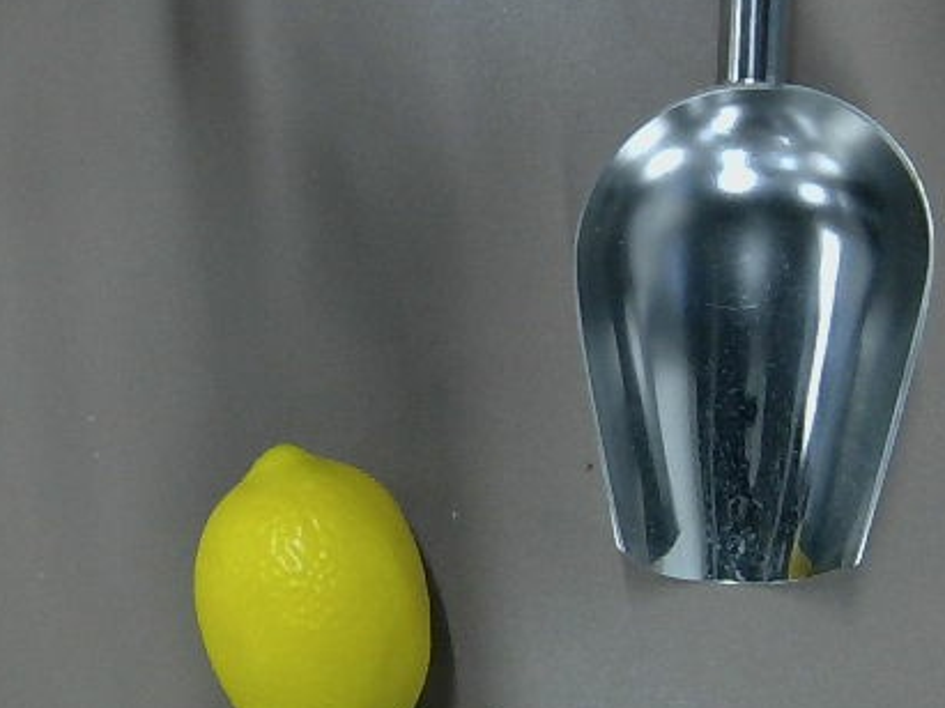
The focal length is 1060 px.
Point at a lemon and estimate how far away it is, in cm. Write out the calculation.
Location: (311, 578)
Opposite edges: (196, 565), (428, 647)
Apparent size = sqrt((428 - 196)^2 + (647 - 565)^2) = 246 px
Actual size: about 6.9 cm
Depth = focal length * actual size / apparent size = 1060 * 6.9 / 246 = 29.7 cm
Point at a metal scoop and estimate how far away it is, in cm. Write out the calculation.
Location: (755, 231)
Opposite edges: (598, 182), (918, 182)
Apparent size = 918 - 598 = 320 px
Actual size: about 8.5 cm
Depth = focal length * actual size / apparent size = 1060 * 8.5 / 320 = 28.2 cm
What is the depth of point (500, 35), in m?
0.34
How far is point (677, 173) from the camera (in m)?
0.29
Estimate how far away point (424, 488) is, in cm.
34.3
